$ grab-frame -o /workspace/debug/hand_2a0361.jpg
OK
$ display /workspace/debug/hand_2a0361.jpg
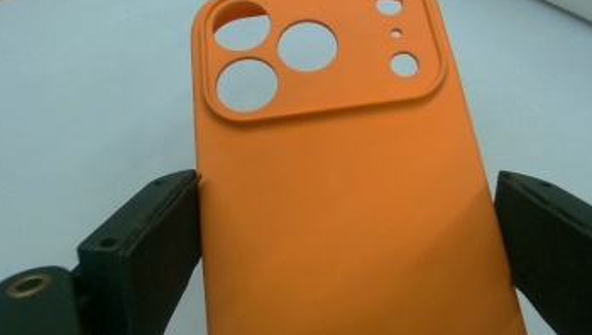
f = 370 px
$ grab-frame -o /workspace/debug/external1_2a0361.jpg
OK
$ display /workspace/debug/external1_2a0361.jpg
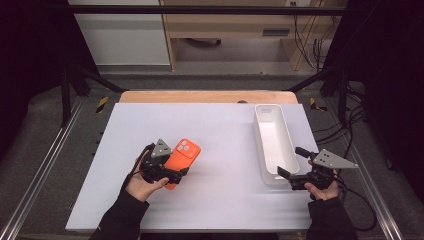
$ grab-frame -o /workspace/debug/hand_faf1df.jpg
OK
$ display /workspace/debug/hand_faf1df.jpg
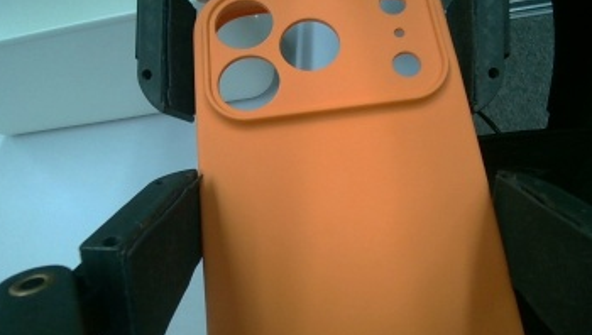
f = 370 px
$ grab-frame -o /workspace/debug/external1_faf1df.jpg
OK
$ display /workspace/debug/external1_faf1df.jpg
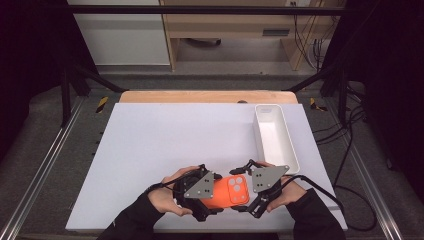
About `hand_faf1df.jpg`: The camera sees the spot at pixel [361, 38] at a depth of 10 cm.
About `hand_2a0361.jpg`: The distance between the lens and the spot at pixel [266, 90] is 24 cm.
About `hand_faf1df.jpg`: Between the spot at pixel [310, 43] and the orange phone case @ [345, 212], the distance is 24 cm.
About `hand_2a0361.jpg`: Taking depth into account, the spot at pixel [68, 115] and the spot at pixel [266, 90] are 13 cm apart.
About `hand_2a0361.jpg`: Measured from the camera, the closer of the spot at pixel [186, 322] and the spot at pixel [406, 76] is the spot at pixel [406, 76].
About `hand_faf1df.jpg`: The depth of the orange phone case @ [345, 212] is 9 cm.
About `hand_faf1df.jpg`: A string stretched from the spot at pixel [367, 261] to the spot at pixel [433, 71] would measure 5 cm.
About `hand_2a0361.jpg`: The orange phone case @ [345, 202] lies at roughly 8 cm from the camera.
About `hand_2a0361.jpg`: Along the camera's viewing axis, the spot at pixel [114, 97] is 24 cm out.
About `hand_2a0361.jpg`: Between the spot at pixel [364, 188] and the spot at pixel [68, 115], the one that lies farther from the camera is the spot at pixel [68, 115].
